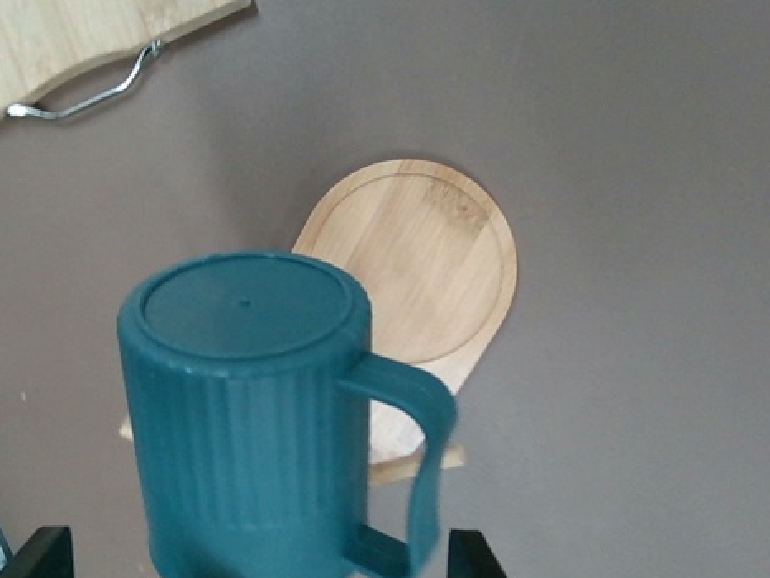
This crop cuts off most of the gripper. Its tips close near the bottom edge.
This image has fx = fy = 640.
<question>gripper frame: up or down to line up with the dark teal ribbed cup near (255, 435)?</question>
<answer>up</answer>
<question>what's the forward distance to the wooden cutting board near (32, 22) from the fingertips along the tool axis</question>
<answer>10.3 in</answer>
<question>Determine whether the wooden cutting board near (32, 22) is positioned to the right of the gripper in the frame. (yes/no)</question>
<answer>no</answer>
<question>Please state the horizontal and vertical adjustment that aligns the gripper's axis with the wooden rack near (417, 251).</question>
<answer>3.3 in to the right / 3.4 in up</answer>
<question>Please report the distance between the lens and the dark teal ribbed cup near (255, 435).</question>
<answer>6.9 in</answer>
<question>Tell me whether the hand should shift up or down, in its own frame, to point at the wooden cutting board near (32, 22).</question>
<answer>up</answer>
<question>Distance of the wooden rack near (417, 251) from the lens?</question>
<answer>15.9 in</answer>
